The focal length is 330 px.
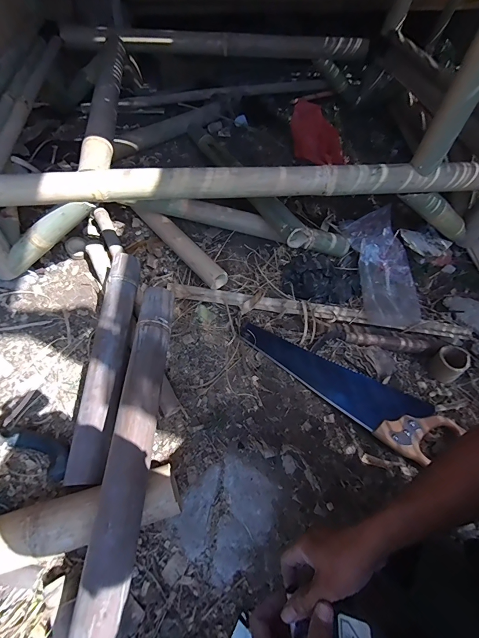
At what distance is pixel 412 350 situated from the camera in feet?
2.551

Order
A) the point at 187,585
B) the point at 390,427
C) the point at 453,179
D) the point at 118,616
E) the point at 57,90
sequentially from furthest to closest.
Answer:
the point at 57,90
the point at 453,179
the point at 390,427
the point at 187,585
the point at 118,616

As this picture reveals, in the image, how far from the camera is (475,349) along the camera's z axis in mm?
796

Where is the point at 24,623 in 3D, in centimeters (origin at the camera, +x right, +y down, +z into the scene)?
(-31.8, 45.0, 49.9)

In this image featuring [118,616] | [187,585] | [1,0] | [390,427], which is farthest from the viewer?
[1,0]

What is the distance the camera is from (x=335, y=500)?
616 millimetres

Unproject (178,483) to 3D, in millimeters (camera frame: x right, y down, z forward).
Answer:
(-114, 304, 620)

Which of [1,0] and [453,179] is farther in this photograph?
[1,0]

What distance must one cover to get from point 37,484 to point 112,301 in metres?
0.370

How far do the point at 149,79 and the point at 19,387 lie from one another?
157.8 cm

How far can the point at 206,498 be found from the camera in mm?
602

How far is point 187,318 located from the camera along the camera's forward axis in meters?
0.814

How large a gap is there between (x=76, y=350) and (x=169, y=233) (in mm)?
383

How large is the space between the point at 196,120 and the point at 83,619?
1.440m

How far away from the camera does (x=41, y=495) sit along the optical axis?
60.5cm

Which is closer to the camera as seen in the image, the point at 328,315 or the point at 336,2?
the point at 328,315

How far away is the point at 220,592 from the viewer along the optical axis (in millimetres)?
546

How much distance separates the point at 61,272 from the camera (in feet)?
2.912

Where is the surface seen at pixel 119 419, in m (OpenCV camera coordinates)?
(-0.196, 0.164, 0.542)

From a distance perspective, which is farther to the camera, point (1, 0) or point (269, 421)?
point (1, 0)

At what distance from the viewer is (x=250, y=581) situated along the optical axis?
553 millimetres

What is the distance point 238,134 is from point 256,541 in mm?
1330

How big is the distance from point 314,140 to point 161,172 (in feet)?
2.120
